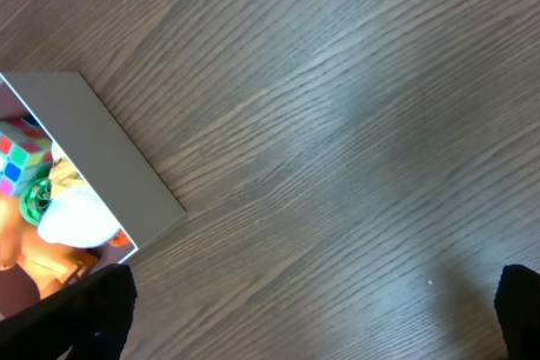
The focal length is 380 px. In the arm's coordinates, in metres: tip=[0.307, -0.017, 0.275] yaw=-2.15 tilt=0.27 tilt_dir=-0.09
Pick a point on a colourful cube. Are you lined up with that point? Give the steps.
Colourful cube: at (11, 155)
Where the gripper would land: (348, 127)
Gap right in the image ~ -0.327 m
Gap up in the image ~ -0.030 m
Image right, in the arm's axes = (cos(yaw), sin(yaw)) = (cos(-2.15), sin(-2.15)) = (-0.547, -0.837)
Image up, in the arm's axes = (-sin(yaw), cos(yaw)) = (0.837, -0.547)
Move = gap right * image right + gap up * image up = -0.327 * (-0.547, -0.837) + (-0.030) * (0.837, -0.547) = (0.154, 0.290) m
Goal = tip + move = (0.307, -0.017) + (0.154, 0.290) = (0.461, 0.273) m
Distance to move = sqrt(0.154**2 + 0.290**2) = 0.328 m
Lined up (within 0.02 m)? 0.328 >= 0.02, so no
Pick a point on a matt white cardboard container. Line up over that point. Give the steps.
Matt white cardboard container: at (52, 95)
Where the gripper would land: (348, 127)
Gap right in the image ~ -0.273 m
Gap up in the image ~ 0.030 m
Image right, in the arm's axes = (cos(yaw), sin(yaw)) = (cos(-2.15), sin(-2.15)) = (-0.547, -0.837)
Image up, in the arm's axes = (-sin(yaw), cos(yaw)) = (0.837, -0.547)
Move = gap right * image right + gap up * image up = -0.273 * (-0.547, -0.837) + 0.030 * (0.837, -0.547) = (0.174, 0.212) m
Goal = tip + move = (0.307, -0.017) + (0.174, 0.212) = (0.481, 0.195) m
Distance to move = sqrt(0.174**2 + 0.212**2) = 0.274 m
Lined up to begin with (within 0.02 m)? 0.274 >= 0.02, so no
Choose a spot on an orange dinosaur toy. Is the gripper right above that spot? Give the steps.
Orange dinosaur toy: at (52, 261)
Where the gripper would land: (348, 127)
Gap right in the image ~ -0.296 m
Gap up in the image ~ -0.139 m
Image right, in the arm's axes = (cos(yaw), sin(yaw)) = (cos(-2.15), sin(-2.15)) = (-0.547, -0.837)
Image up, in the arm's axes = (-sin(yaw), cos(yaw)) = (0.837, -0.547)
Move = gap right * image right + gap up * image up = -0.296 * (-0.547, -0.837) + (-0.139) * (0.837, -0.547) = (0.046, 0.324) m
Goal = tip + move = (0.307, -0.017) + (0.046, 0.324) = (0.353, 0.307) m
Distance to move = sqrt(0.046**2 + 0.324**2) = 0.327 m
Lined up (within 0.02 m)? 0.327 >= 0.02, so no
